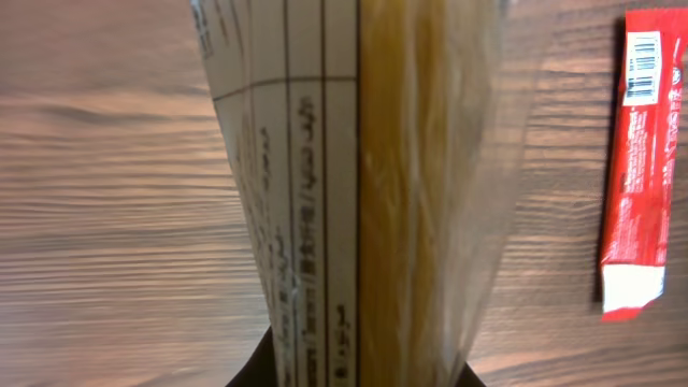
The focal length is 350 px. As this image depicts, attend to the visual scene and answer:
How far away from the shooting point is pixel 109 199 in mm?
182

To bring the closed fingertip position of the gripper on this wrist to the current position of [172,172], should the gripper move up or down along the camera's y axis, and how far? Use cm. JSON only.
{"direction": "up", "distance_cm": 4.5}

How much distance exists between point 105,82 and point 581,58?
23.1 cm

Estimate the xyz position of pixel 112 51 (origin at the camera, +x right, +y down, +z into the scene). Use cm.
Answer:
(-11.2, -6.9, 16.6)

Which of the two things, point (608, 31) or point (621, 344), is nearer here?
point (608, 31)

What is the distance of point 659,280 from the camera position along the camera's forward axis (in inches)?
7.10

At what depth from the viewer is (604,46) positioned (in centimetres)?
16.6

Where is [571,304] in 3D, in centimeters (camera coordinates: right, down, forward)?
(12.8, 6.3, 19.7)

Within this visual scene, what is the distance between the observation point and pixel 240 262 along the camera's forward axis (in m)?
0.190

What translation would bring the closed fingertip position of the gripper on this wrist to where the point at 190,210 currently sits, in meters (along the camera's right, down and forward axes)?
(-0.080, -0.025, 0.088)

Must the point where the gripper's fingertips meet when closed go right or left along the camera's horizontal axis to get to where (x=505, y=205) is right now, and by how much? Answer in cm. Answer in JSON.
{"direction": "right", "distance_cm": 8.6}

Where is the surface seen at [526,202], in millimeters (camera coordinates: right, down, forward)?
(95, 5, 183)

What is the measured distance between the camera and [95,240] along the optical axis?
0.187 meters

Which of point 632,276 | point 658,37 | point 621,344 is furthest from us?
point 621,344

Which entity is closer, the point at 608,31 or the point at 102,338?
the point at 608,31

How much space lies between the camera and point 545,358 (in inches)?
8.04

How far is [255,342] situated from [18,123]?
0.548 ft

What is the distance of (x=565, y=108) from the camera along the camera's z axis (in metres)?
0.172

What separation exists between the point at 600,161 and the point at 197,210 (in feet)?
0.692

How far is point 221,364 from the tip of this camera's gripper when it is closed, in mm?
147

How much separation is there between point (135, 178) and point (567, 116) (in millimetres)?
222

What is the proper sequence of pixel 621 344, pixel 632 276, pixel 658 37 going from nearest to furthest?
pixel 658 37 → pixel 632 276 → pixel 621 344

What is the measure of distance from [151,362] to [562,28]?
28.4cm

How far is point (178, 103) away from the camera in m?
0.171

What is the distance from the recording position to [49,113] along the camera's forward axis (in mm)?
172

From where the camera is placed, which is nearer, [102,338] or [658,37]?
[658,37]

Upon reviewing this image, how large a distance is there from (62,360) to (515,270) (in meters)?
0.266
